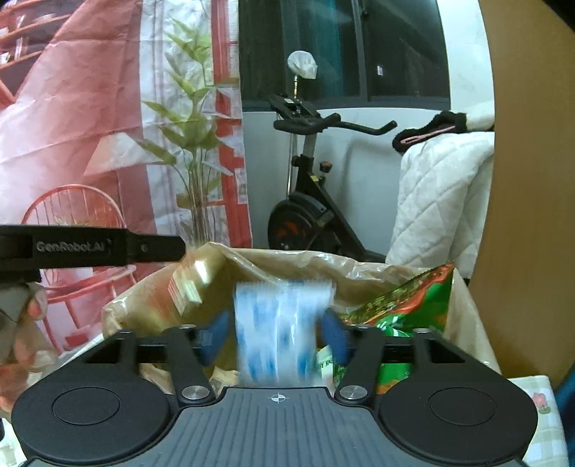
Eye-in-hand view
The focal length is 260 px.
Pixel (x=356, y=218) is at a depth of 140 cm.
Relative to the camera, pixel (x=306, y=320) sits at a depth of 12 cm.
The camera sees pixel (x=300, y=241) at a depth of 131 cm.
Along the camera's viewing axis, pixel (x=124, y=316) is 21 cm out.
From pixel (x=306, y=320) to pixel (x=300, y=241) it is 120 cm.
